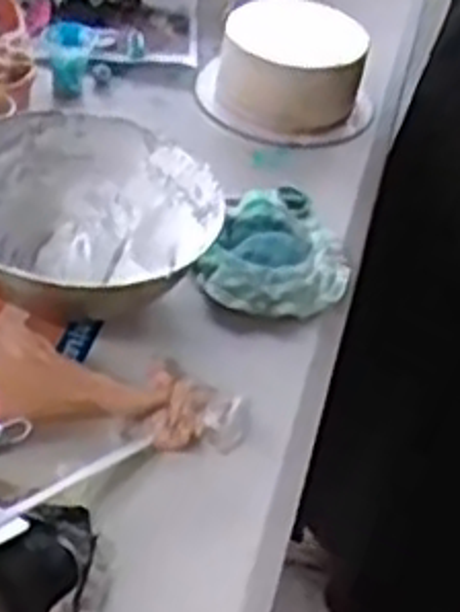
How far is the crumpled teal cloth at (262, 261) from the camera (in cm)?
106.0
